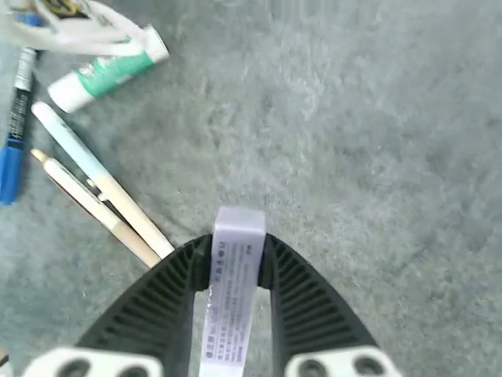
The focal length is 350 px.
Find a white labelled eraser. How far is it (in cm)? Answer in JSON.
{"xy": [230, 306], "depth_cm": 12.6}
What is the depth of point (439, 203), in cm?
24.9
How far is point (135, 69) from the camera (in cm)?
24.8
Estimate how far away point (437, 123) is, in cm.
24.8
